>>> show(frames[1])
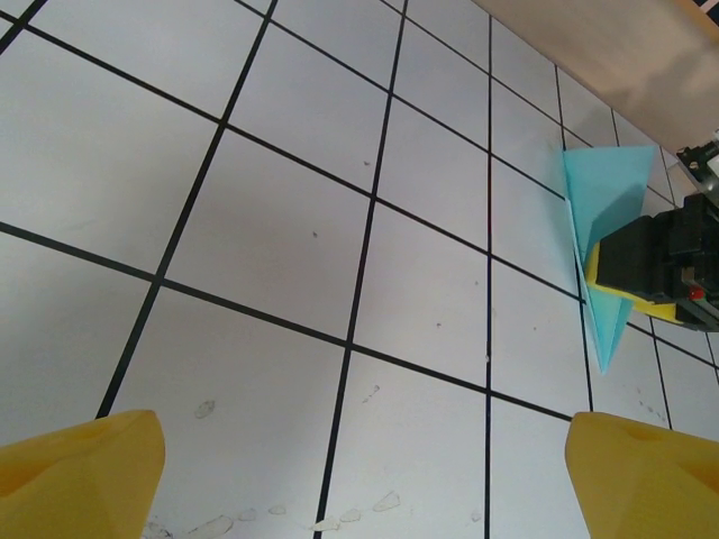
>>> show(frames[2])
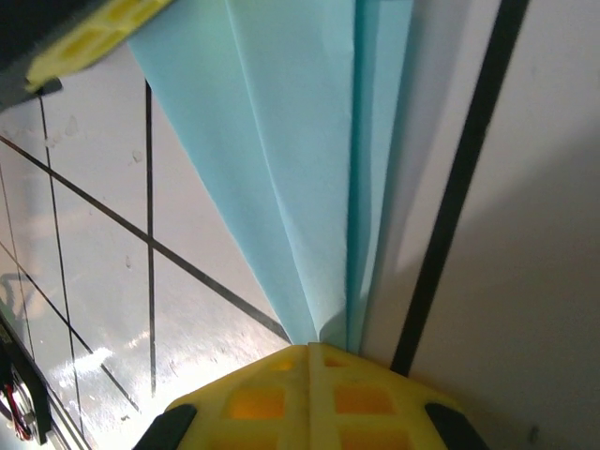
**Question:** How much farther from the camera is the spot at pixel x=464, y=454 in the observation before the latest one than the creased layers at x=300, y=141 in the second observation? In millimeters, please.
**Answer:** 168

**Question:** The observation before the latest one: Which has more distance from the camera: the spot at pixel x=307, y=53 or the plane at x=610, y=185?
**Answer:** plane at x=610, y=185

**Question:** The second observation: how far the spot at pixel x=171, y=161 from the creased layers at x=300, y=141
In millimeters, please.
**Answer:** 56

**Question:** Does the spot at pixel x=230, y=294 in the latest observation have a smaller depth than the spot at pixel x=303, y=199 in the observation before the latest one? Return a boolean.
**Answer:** true

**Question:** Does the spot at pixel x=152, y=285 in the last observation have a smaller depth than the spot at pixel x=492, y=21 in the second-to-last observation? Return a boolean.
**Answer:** true

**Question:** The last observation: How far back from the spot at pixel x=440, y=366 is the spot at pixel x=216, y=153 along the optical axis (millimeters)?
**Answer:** 28

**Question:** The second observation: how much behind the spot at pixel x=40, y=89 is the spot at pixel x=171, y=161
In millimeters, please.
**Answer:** 43

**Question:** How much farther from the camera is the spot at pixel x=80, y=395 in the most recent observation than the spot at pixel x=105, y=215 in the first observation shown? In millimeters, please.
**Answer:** 57

